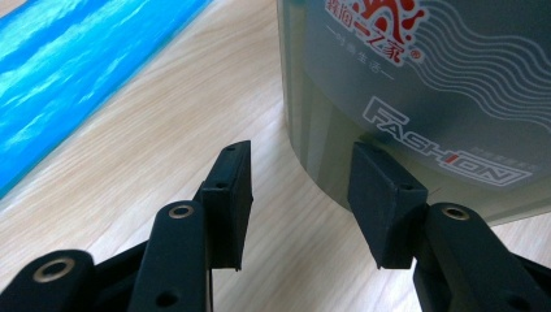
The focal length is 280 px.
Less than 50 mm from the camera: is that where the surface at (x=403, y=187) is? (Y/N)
N
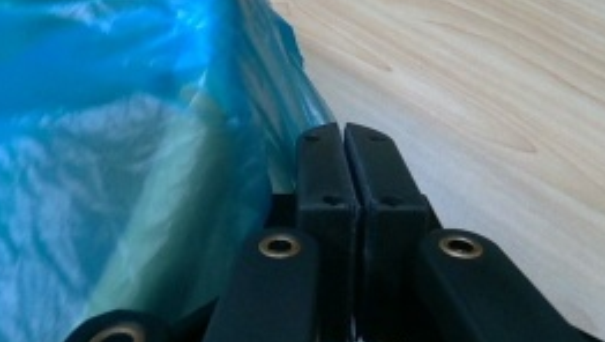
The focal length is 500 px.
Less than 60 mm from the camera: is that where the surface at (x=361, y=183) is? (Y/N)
N
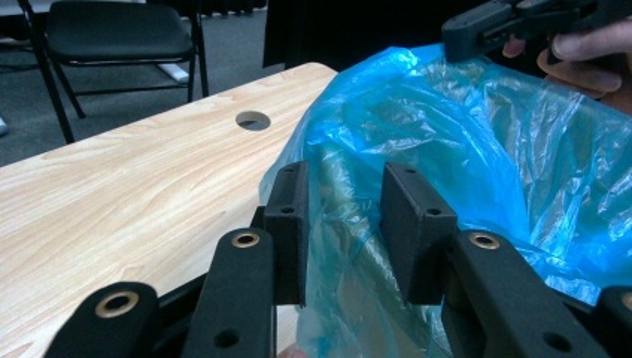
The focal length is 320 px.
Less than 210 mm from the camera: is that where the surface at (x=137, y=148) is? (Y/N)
N
